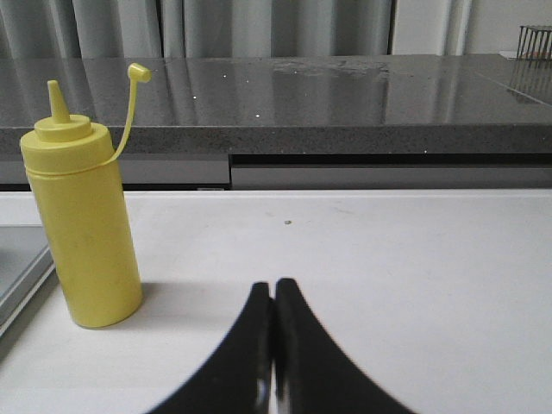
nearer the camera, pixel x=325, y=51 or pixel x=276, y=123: pixel x=276, y=123
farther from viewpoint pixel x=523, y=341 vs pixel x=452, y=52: pixel x=452, y=52
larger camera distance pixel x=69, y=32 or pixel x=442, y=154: pixel x=69, y=32
